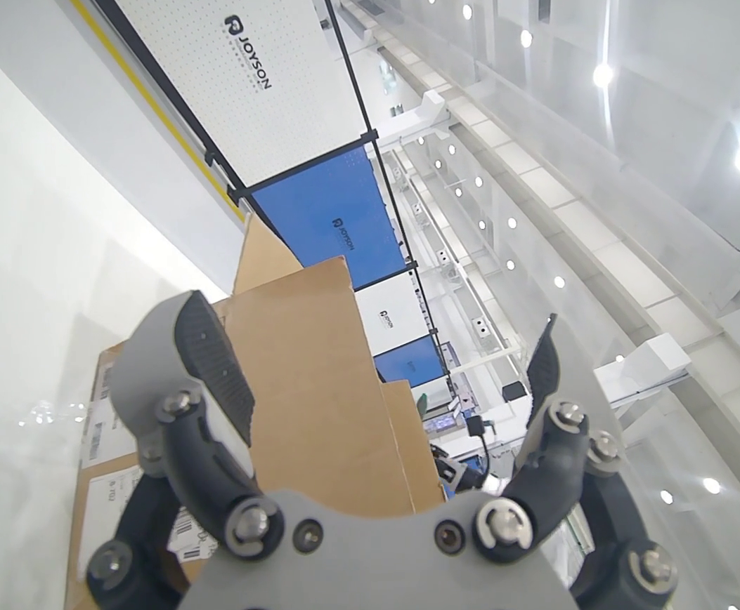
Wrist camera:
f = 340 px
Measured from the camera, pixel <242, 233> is 246.8 cm away.
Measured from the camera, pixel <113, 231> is 43.2 cm away.
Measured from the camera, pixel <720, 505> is 627.3 cm away.
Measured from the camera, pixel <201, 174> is 217.3 cm away.
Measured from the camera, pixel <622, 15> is 610.4 cm away.
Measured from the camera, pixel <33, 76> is 112.7 cm away.
